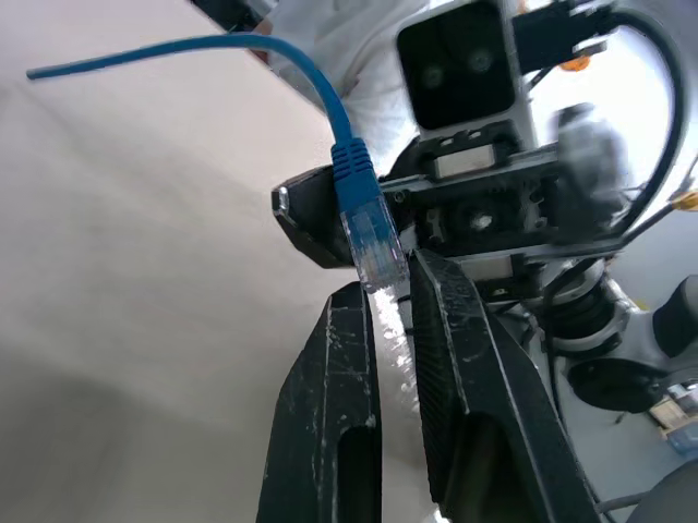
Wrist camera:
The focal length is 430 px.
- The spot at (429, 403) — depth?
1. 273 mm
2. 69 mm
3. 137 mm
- 2. 69 mm
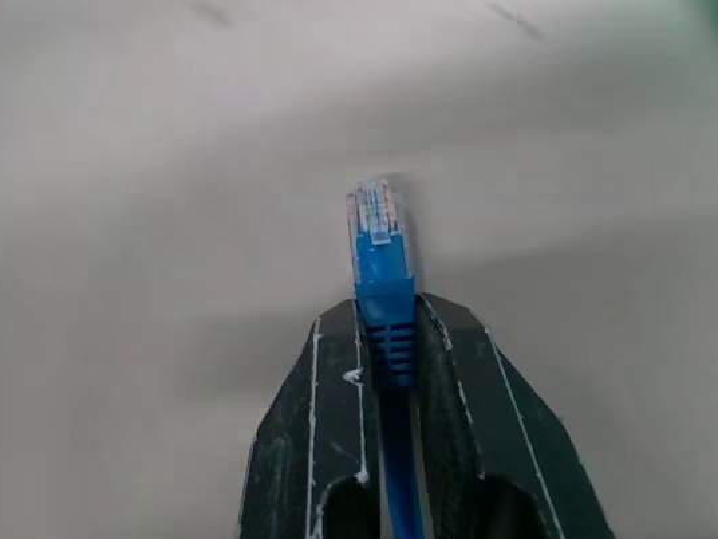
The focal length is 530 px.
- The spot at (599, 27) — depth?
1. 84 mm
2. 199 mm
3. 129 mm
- 3. 129 mm
